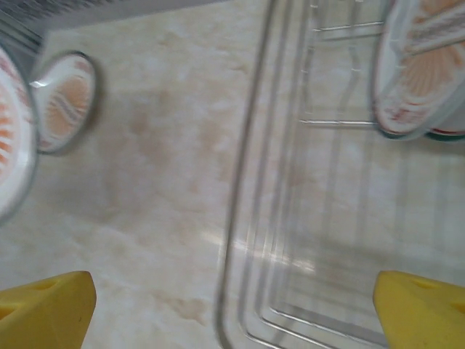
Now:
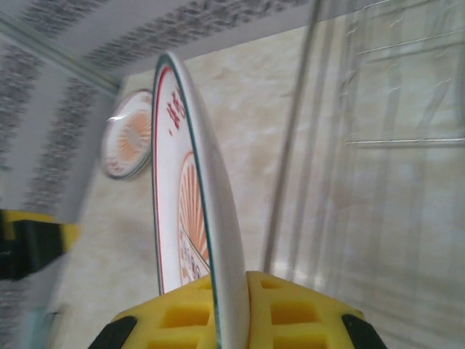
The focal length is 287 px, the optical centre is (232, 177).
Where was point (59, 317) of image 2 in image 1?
out of view
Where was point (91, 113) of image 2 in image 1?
hidden
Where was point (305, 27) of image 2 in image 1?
out of view
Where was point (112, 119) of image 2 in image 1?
[35, 84]
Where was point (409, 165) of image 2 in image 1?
[357, 145]
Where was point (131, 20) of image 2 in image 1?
out of view
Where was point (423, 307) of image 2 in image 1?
[365, 276]
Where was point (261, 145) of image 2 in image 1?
[212, 120]
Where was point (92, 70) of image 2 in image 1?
[0, 18]
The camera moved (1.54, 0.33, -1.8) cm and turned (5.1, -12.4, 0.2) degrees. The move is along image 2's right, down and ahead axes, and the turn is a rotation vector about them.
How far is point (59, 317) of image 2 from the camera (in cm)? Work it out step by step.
In image 1: out of view, so can't triangulate
Estimated depth ≈ 59.9 cm
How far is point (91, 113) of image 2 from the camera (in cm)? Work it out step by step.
In image 1: hidden, so can't triangulate
Estimated depth ≈ 75.2 cm
